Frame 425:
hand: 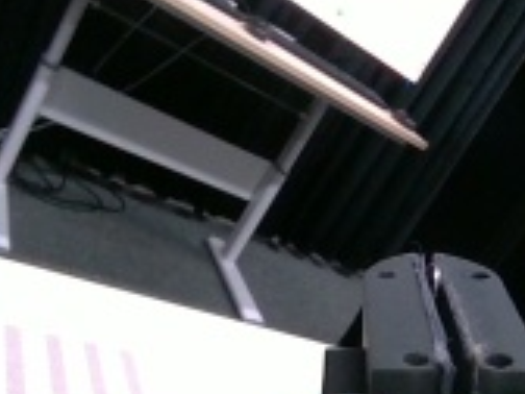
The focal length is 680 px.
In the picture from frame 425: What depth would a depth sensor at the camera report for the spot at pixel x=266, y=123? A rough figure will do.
8 feet
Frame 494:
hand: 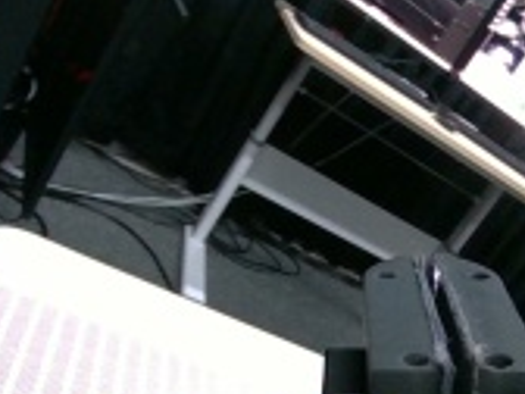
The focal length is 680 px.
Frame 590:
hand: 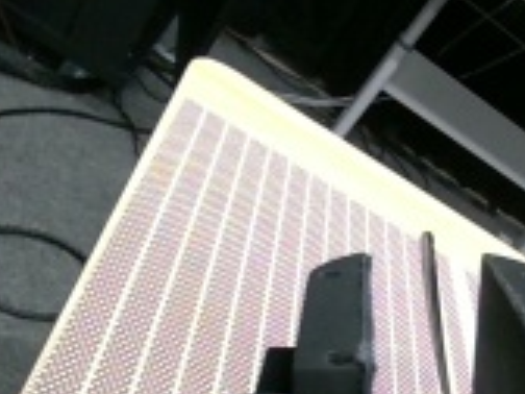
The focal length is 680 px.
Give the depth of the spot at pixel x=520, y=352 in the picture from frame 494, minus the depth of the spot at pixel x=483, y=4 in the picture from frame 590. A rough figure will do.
-6 feet
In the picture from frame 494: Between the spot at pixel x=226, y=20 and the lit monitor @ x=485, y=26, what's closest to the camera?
The lit monitor @ x=485, y=26
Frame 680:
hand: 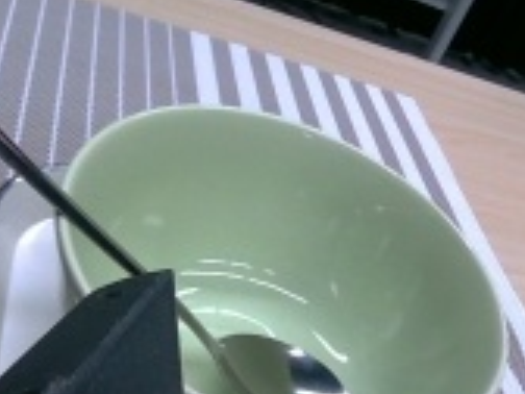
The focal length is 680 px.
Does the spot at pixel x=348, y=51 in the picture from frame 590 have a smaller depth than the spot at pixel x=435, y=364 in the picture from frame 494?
No
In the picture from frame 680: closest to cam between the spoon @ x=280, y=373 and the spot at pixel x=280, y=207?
The spoon @ x=280, y=373
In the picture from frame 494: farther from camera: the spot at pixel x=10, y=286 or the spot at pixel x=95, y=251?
The spot at pixel x=95, y=251
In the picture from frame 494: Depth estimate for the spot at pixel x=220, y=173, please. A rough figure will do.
8 feet
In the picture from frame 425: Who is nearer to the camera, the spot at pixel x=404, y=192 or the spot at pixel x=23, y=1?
The spot at pixel x=23, y=1
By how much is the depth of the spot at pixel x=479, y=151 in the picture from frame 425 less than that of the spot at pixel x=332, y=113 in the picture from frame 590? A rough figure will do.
2 feet
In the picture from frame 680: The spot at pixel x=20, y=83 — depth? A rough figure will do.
1 foot
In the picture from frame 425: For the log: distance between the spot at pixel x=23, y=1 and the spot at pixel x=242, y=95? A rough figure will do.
2 feet
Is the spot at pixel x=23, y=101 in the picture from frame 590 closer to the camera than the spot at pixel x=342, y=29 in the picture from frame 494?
Yes
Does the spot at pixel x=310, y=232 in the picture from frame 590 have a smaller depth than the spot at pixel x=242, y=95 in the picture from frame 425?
Yes
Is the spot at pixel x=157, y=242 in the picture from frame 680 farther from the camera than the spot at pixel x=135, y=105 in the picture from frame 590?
No
